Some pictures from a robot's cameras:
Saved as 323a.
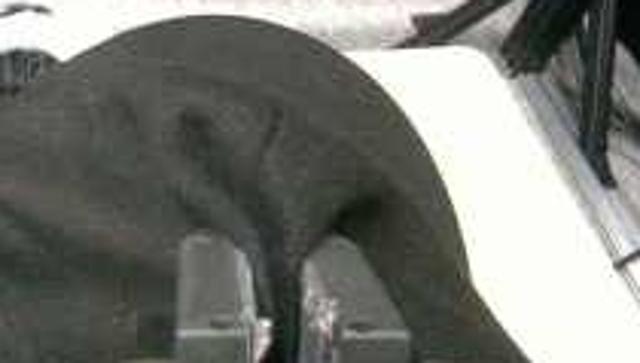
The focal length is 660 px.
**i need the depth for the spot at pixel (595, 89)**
The spot at pixel (595, 89) is at a depth of 1.491 metres.

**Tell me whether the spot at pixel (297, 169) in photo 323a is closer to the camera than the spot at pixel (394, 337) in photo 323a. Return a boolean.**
false

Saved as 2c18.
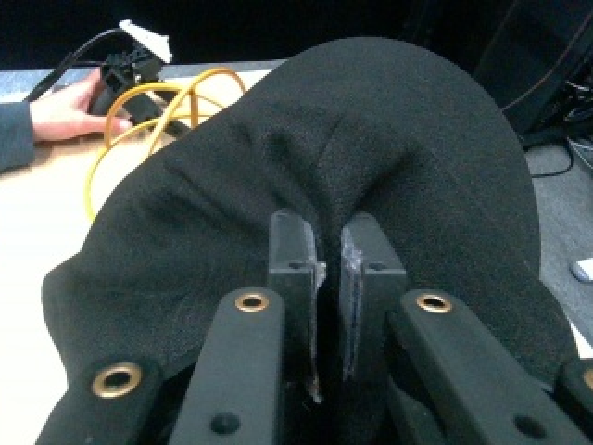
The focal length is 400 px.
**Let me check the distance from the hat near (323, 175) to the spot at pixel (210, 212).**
The hat near (323, 175) and the spot at pixel (210, 212) are 0.042 metres apart.

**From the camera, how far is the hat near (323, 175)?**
Along the camera's viewing axis, the hat near (323, 175) is 0.112 metres out.

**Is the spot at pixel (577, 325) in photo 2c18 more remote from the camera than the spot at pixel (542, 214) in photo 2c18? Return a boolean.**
false

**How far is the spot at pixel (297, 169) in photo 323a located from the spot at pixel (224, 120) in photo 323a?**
The vector from the spot at pixel (297, 169) in photo 323a to the spot at pixel (224, 120) in photo 323a has a length of 0.018 metres.

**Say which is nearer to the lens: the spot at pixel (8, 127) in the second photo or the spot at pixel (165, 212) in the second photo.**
The spot at pixel (8, 127) in the second photo and the spot at pixel (165, 212) in the second photo differ in depth, and the closer of them is the spot at pixel (165, 212) in the second photo.

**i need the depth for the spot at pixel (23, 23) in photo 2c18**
In camera coordinates, the spot at pixel (23, 23) in photo 2c18 has a depth of 1.220 metres.

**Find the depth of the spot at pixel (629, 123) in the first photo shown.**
The spot at pixel (629, 123) in the first photo shown is at a depth of 1.596 metres.

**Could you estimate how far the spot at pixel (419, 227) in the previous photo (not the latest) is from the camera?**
The depth of the spot at pixel (419, 227) in the previous photo (not the latest) is 0.121 metres.

